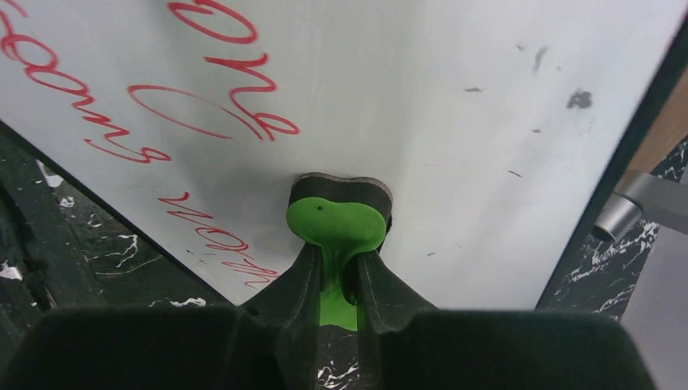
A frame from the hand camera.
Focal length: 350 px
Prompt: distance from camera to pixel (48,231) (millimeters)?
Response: 201 mm

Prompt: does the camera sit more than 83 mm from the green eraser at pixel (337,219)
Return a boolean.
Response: True

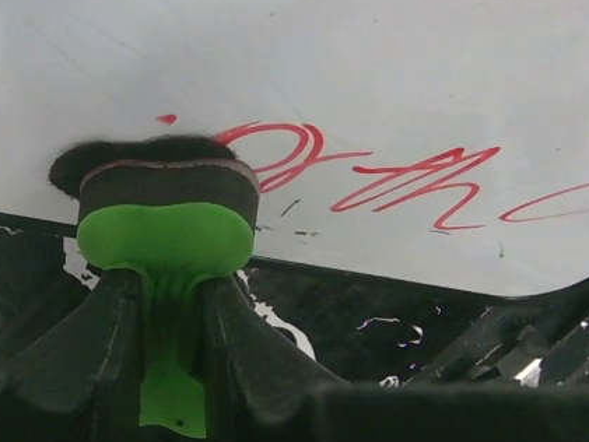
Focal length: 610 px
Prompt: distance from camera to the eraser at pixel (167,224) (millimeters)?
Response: 118 mm

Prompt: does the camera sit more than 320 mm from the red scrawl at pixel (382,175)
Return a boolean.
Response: False

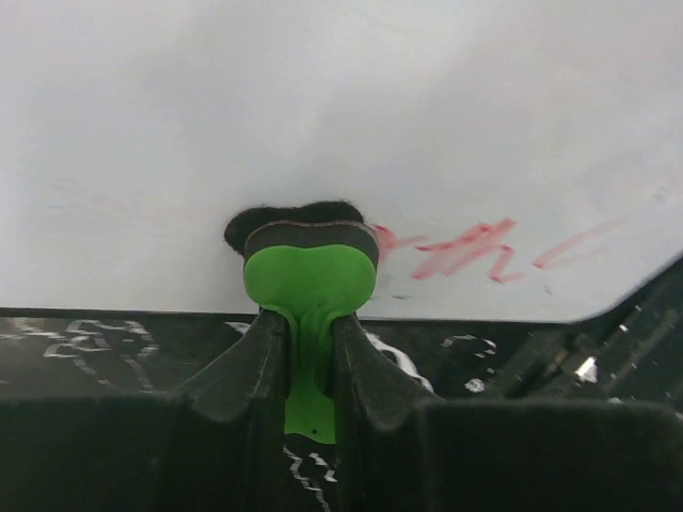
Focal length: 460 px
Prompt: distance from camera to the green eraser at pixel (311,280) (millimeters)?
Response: 122 mm

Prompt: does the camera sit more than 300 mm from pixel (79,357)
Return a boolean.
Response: False

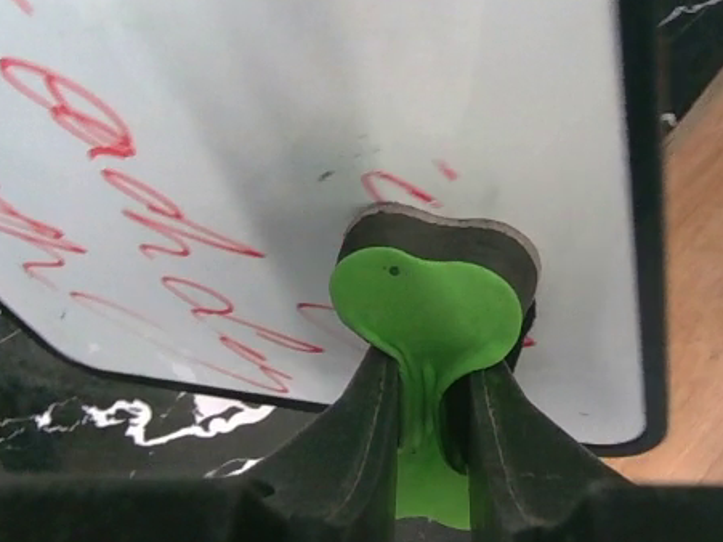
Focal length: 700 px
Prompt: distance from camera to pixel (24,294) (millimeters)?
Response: 229 mm

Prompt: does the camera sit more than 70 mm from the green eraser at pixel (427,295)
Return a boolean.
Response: True

